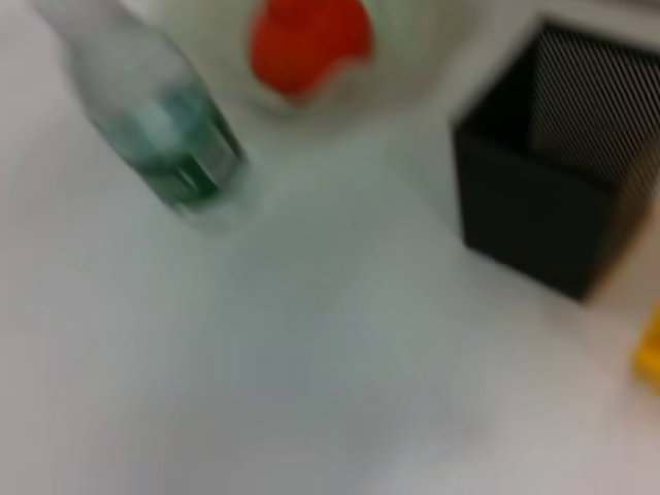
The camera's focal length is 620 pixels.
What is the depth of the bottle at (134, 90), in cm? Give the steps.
True size ~ 5.7 cm
Endpoints: (92, 122), (183, 55)
Size in the image = sqrt((183 - 92)**2 + (122 - 55)**2) = 113 px
Distance from the camera = focal length * true size / size in the image = 620 * 5.7 / 113 = 31.3 cm
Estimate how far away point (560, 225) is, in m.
0.26
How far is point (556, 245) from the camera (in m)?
0.28
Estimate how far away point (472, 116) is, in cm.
25.7
